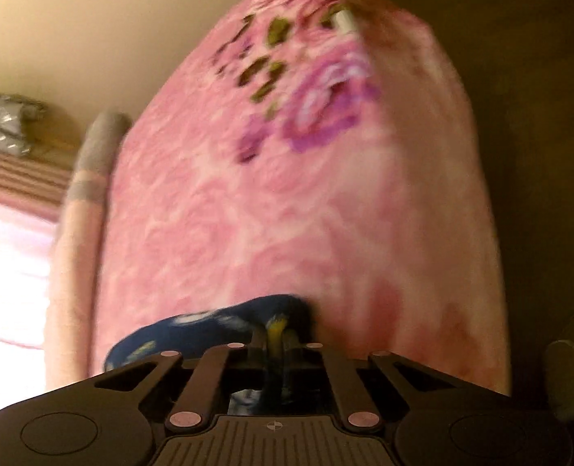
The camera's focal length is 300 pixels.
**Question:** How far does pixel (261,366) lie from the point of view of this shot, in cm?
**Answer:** About 8.8 centimetres

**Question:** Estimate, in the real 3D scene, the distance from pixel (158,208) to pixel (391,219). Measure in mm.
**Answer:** About 364 millimetres

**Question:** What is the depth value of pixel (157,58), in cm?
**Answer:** About 140.5 centimetres

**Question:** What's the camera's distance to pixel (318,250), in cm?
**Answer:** About 19.7 centimetres

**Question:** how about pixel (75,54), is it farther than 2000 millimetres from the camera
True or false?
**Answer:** False

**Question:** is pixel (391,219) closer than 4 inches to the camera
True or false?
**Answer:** False

